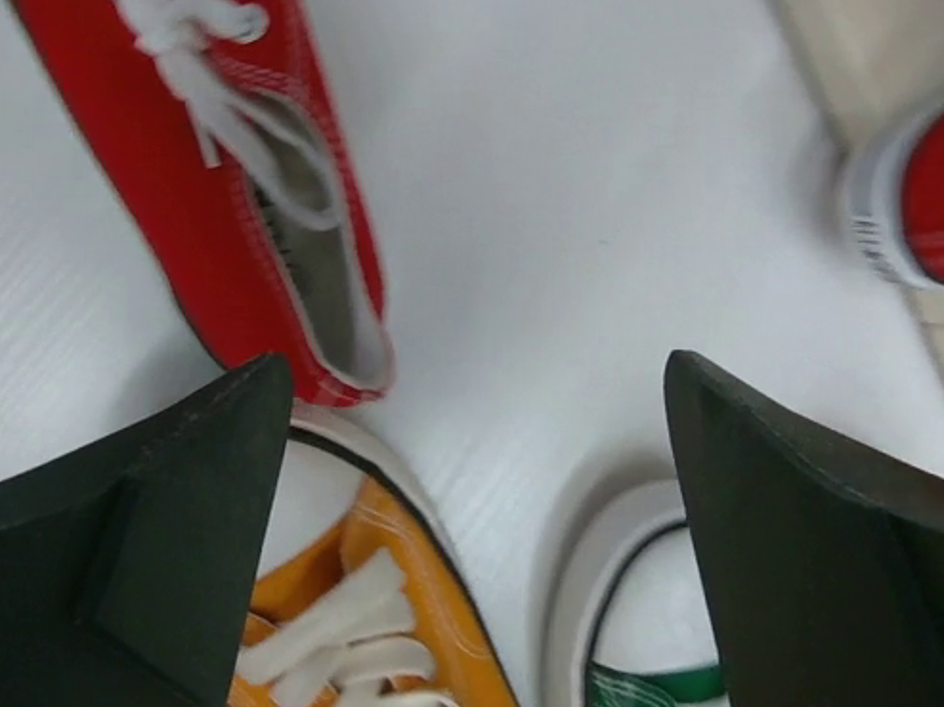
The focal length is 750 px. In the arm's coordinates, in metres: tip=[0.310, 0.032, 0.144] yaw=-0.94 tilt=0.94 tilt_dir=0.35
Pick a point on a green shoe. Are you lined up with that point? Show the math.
Green shoe: pixel (627, 665)
Going straight down, the gripper lands at: (355, 336)
Error right in the picture ≈ 0.090 m
Error up in the picture ≈ -0.117 m
Picture right, in the arm's axes = (cos(yaw), sin(yaw)) = (cos(-0.94), sin(-0.94)) = (0.590, -0.808)
Picture up, in the arm's axes = (-sin(yaw), cos(yaw)) = (0.808, 0.590)
Move = error right × picture right + error up × picture up = 0.090 × (0.590, -0.808) + (-0.117) × (0.808, 0.590) = (-0.041, -0.142) m
Goal = tip + move = (0.310, 0.032) + (-0.041, -0.142) = (0.269, -0.110) m
Length of the move = √((-0.041)² + (-0.142)²) = 0.148 m
Lined up (within 0.02 m)? 0.148 ≥ 0.02, so no
